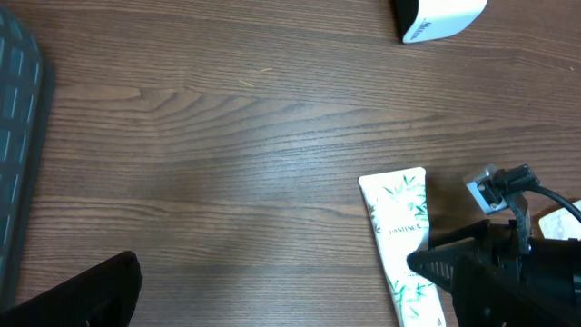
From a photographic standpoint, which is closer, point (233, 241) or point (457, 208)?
point (233, 241)

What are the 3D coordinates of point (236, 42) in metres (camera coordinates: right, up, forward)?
(-0.065, 0.143, 0.344)

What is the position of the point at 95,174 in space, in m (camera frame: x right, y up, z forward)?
(-0.210, -0.011, 0.312)

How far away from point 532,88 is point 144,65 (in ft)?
1.661

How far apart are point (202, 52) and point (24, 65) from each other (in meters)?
0.161

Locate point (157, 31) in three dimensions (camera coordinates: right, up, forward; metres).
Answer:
(-0.152, 0.150, 0.330)

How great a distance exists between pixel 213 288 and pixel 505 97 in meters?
0.448

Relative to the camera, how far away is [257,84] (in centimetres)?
34.5

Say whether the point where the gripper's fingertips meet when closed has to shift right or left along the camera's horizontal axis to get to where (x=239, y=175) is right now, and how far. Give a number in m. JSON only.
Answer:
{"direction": "left", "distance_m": 0.059}

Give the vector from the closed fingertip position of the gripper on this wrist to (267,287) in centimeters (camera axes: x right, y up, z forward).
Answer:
(-2.7, -10.6, 23.8)

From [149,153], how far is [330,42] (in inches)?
9.86

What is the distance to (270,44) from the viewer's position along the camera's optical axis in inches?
13.78

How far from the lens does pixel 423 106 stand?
37.8 centimetres

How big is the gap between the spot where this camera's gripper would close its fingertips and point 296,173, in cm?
25.2

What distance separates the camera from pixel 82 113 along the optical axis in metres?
0.313

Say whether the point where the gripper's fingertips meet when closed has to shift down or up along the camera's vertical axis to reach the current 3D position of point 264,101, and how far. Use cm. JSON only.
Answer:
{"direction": "up", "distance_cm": 10.8}

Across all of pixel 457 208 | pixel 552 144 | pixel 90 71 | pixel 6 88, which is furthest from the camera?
pixel 552 144

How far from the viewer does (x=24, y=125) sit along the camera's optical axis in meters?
0.272

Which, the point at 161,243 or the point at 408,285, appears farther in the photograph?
the point at 408,285

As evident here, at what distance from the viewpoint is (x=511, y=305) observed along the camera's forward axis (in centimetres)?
6.5

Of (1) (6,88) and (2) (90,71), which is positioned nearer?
(1) (6,88)

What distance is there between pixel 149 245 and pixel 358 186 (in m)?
0.245

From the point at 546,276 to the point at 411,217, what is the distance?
13.6 cm

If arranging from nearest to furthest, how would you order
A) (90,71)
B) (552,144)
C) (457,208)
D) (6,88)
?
(6,88)
(90,71)
(457,208)
(552,144)

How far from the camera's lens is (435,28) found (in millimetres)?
354

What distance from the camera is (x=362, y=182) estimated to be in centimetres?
35.7

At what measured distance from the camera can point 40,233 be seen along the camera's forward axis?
0.987 feet
